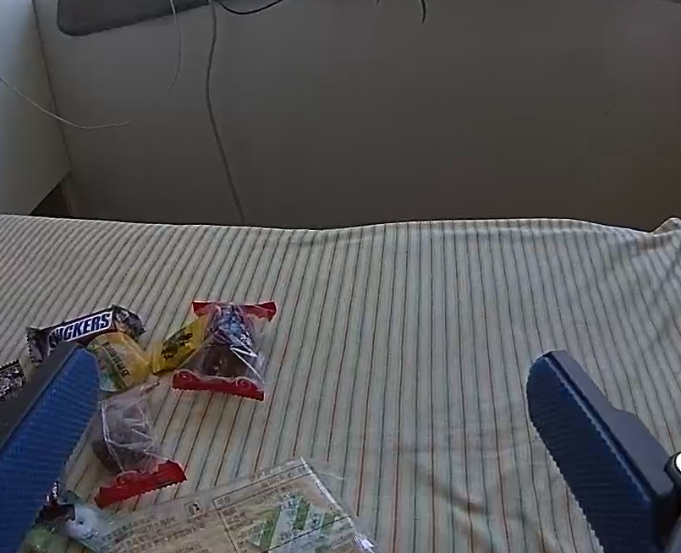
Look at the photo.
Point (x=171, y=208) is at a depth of 83 centimeters.
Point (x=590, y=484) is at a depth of 8 centimeters.
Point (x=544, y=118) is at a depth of 70 centimeters.
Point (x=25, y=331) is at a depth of 34 centimeters.
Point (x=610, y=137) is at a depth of 72 centimeters.
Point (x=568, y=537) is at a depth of 22 centimeters.
